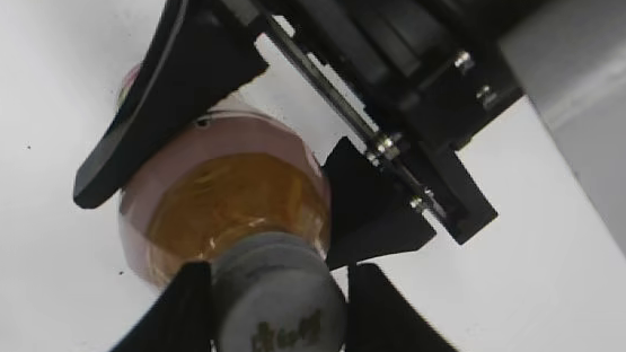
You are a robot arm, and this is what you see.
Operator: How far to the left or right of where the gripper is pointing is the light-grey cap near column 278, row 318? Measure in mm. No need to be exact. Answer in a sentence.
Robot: Measured left/right from the fingertips, the light-grey cap near column 278, row 318 sits 1 mm to the left.
